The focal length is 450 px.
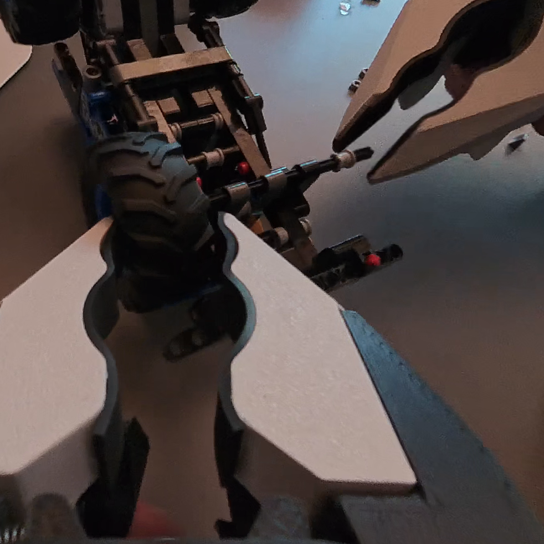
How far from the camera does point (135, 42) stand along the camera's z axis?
177mm

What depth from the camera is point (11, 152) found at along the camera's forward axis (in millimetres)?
213

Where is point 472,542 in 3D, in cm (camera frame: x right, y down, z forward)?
(2.3, 3.4, 6.3)

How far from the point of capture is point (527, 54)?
186mm

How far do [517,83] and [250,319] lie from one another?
149 millimetres

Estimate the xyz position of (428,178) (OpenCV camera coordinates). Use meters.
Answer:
(0.090, -0.059, 0.306)

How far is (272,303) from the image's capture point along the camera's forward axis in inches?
3.86

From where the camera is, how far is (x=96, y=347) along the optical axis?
79 mm

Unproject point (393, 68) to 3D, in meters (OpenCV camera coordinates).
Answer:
(0.044, -0.081, 0.192)

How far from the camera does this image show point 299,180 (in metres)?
0.18

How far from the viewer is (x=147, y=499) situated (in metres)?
0.16

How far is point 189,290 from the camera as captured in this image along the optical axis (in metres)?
0.13

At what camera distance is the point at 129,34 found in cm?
17.9
